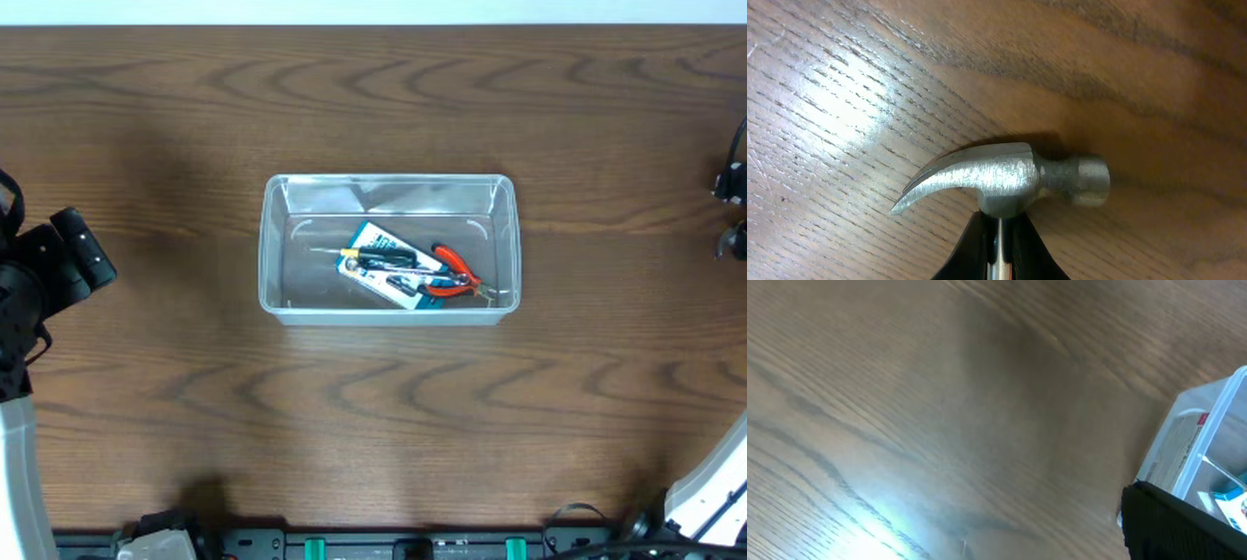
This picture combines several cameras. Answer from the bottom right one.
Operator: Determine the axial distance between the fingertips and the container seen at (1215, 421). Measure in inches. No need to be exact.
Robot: 7 inches.
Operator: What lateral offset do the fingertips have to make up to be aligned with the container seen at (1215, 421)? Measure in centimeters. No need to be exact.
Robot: 22 centimeters right.
